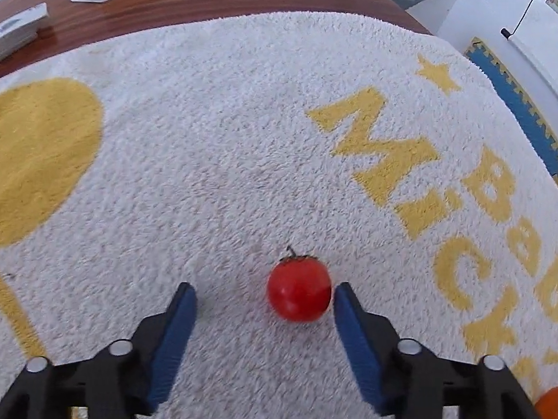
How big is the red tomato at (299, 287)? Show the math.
Real size ≈ 2.7 cm
Edges: (287, 319), (312, 257)
Size in the image = √((312 - 287)² + (319 - 257)²) = 67 px
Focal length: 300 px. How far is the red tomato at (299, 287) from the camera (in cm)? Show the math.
Depth = focal length · real size / size in the image = 300 · 2.7 / 67 = 12.1 cm
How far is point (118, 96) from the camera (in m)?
0.17
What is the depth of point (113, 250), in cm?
12.9
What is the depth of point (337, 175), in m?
0.16
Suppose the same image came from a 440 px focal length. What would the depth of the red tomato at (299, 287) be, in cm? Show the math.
Depth = focal length · real size / size in the image = 440 · 2.7 / 67 = 17.7 cm
